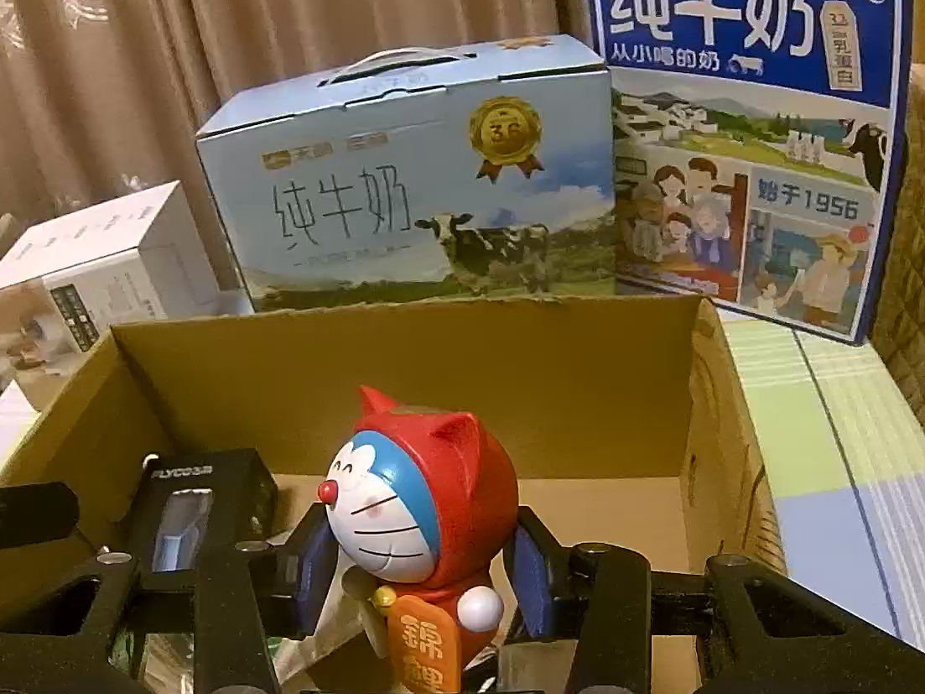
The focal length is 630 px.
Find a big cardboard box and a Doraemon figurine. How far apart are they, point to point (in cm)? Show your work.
Big cardboard box: pixel (615, 409), depth ≈ 31.7 cm
Doraemon figurine: pixel (420, 487), depth ≈ 11.6 cm
Difference in the image plane ≈ 10.2 cm
Depth difference = 31.7 - 11.6 = 20.1 cm
Total distance = √(difference in the image plane² + depth difference²) = √(10.2² + 20.1²) = 22.5 cm
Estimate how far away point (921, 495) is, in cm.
28.7
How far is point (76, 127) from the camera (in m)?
1.327
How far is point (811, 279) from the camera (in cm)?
39.1
